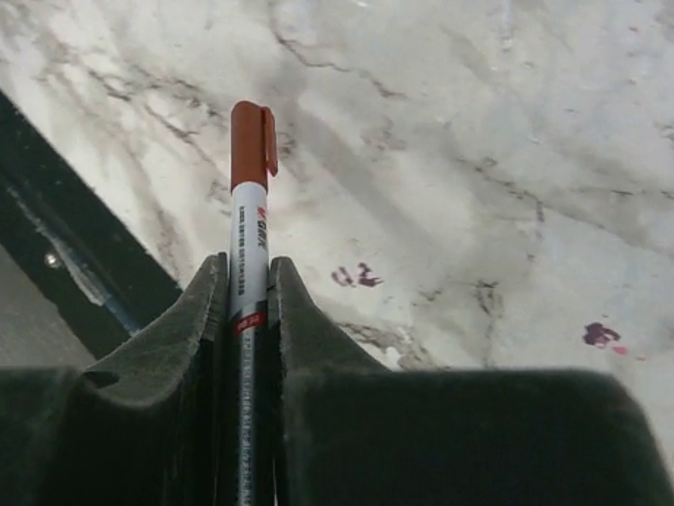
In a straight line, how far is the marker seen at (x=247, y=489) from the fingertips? 6.2 centimeters.
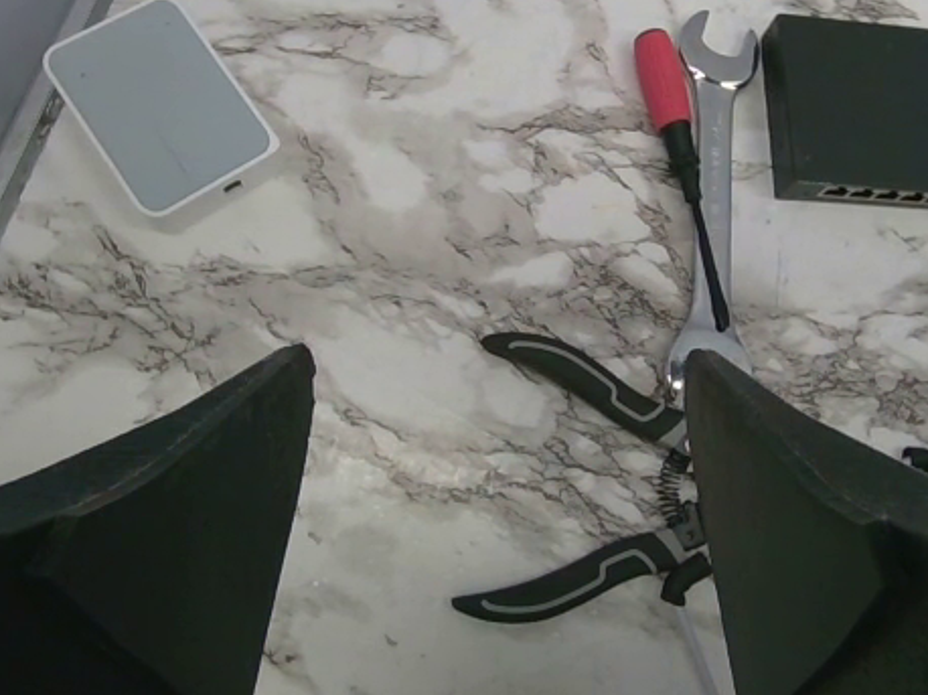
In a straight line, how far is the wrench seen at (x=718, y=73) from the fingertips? 32.8 centimeters.
